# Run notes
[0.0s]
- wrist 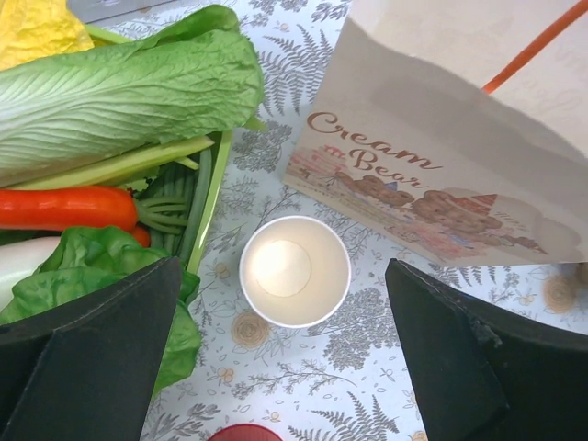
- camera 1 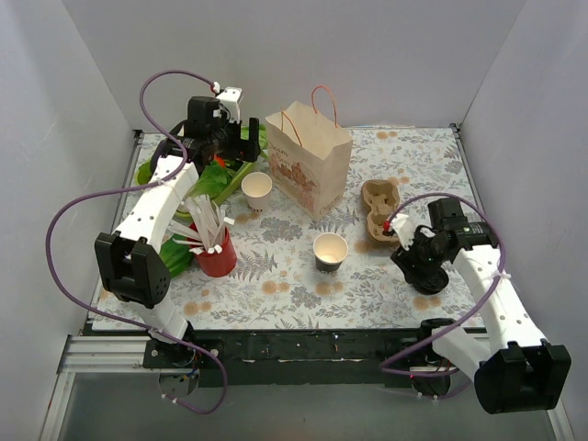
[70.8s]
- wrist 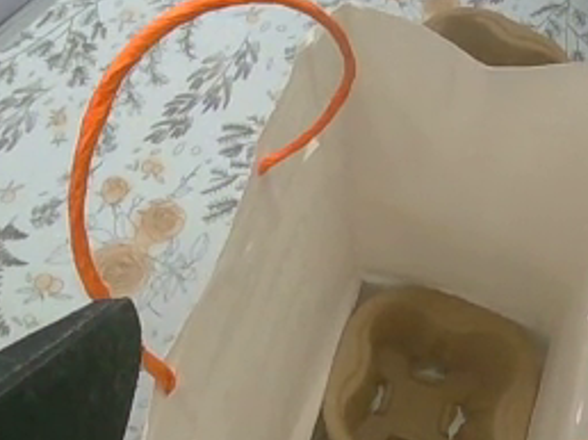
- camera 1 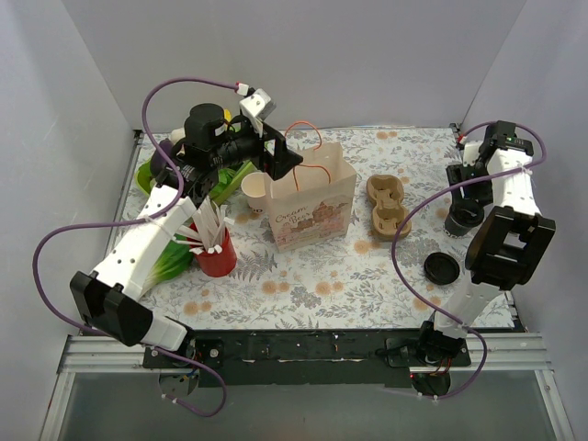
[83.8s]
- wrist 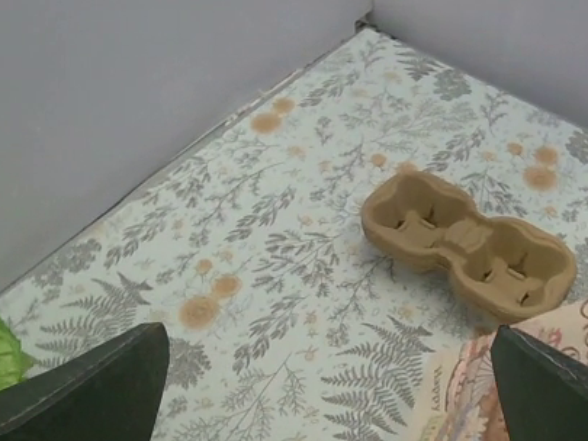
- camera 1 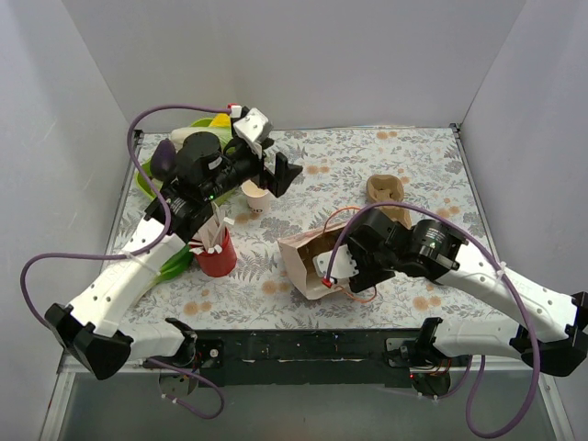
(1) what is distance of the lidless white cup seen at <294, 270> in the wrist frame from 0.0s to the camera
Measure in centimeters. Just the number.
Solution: 39.1
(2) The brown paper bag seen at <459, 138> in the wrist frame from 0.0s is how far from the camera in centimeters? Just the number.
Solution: 17.4
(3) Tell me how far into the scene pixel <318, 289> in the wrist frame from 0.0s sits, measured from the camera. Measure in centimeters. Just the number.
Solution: 34.3
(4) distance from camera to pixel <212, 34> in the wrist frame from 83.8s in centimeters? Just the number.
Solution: 71.9
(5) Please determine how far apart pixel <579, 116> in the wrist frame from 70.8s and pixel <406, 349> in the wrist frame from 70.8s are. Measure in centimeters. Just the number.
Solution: 23.4
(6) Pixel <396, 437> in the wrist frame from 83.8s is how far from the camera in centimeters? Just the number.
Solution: 49.5
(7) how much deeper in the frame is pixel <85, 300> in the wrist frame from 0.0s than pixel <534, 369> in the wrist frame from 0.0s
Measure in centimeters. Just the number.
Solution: 3.4
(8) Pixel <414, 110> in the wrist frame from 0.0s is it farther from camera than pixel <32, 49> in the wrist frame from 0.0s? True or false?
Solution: False.
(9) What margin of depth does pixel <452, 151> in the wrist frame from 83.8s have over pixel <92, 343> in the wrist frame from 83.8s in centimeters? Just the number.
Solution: 12.7
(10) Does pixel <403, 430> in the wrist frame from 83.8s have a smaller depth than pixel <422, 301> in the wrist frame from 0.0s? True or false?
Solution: False.
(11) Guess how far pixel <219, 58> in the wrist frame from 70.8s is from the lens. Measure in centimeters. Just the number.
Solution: 63.4
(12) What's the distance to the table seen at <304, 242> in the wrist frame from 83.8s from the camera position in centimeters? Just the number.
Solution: 64.3
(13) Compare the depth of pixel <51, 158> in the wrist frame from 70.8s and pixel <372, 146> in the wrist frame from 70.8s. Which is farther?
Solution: pixel <51, 158> in the wrist frame from 70.8s
